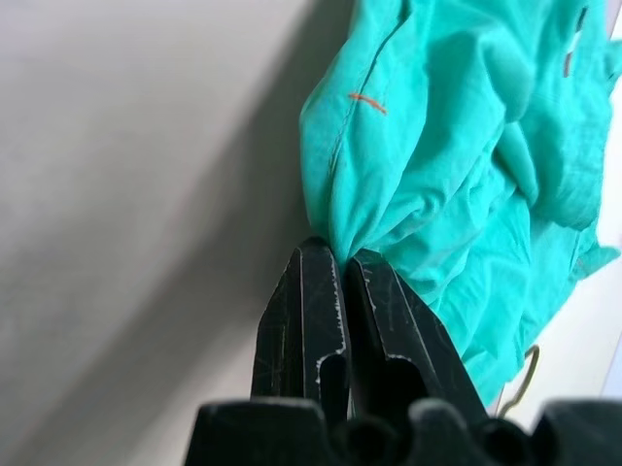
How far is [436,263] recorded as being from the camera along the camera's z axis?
0.127m

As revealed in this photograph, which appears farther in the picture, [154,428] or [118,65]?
[154,428]

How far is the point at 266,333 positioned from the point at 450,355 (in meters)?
0.031

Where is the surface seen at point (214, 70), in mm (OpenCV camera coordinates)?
(-25, -43, 102)

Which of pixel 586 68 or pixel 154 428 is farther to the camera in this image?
pixel 586 68

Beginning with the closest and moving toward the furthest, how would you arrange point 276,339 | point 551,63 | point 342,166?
point 276,339 < point 342,166 < point 551,63

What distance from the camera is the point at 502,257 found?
191mm

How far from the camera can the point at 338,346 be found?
0.198ft

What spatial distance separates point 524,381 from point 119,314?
329 mm

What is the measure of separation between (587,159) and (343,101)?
0.558ft

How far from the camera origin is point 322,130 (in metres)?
0.088

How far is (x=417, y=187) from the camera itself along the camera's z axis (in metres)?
0.106

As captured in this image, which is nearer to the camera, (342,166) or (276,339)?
(276,339)

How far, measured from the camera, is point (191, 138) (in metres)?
0.104

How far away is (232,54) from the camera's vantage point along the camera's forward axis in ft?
0.338

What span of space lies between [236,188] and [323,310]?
0.195ft

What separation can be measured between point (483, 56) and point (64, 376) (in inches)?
5.88

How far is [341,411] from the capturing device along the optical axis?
0.060 m

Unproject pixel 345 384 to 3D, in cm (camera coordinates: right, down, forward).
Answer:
(0.6, 2.4, 6.0)

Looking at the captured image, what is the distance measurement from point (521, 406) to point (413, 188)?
32.0cm

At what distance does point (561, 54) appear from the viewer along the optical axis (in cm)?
17.2

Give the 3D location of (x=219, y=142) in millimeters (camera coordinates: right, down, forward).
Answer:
(-25, -25, 108)

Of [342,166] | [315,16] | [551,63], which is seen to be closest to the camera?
[342,166]
